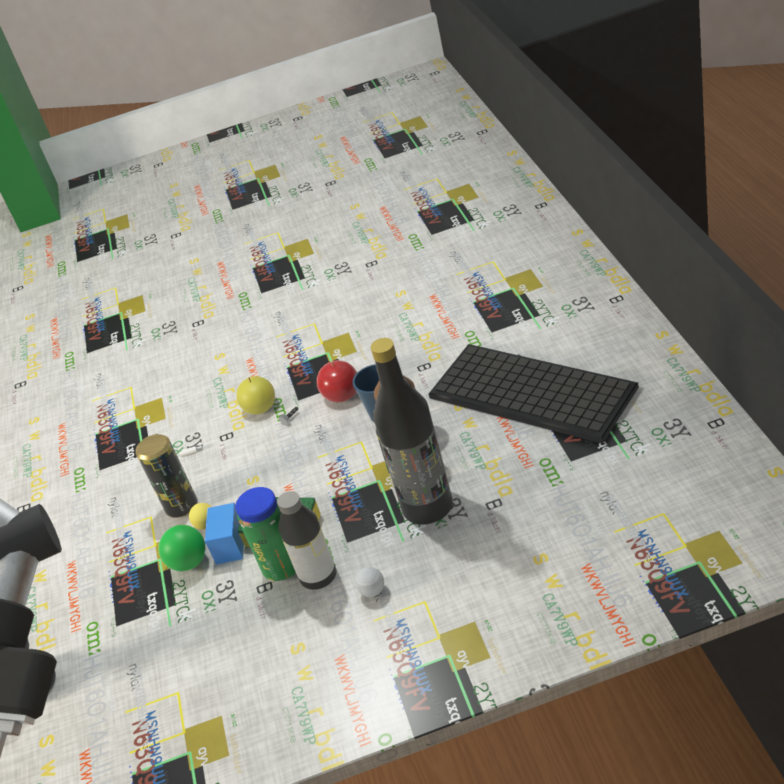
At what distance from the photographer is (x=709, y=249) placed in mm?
1580

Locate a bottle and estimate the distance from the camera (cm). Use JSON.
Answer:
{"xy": [409, 441], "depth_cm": 150.4}

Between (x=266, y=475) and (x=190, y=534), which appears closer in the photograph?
(x=190, y=534)

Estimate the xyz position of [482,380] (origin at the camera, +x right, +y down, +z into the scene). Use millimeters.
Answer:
(143, -18, 1789)

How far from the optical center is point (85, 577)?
1674mm

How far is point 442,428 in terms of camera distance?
175.1 cm

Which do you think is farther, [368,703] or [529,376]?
[529,376]

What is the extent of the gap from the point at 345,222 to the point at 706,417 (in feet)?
3.00

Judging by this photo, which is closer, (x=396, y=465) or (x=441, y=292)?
(x=396, y=465)

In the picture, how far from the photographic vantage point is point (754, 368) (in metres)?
1.55

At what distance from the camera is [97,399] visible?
78.75 inches

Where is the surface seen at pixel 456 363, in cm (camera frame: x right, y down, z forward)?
(10.5, -4.6, 183.5)

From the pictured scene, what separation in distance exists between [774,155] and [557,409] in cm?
227.9

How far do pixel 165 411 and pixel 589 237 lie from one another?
81.6 cm

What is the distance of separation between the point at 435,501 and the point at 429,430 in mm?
122

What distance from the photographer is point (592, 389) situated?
1720 mm

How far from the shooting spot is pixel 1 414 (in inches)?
79.88

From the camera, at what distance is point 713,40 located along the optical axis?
4057 mm
